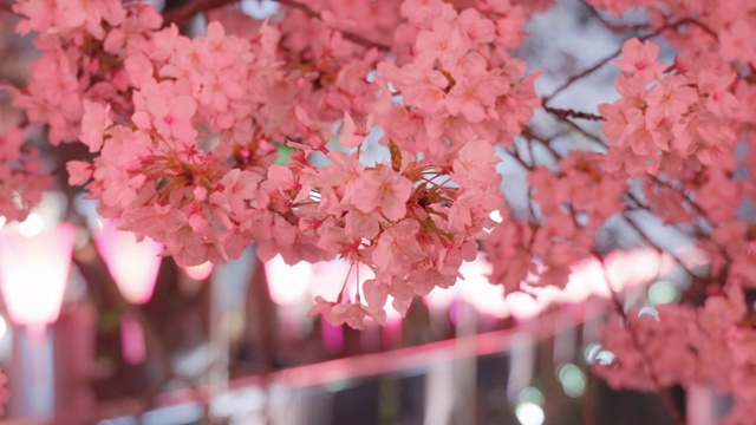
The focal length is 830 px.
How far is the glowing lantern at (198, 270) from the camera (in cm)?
339.3
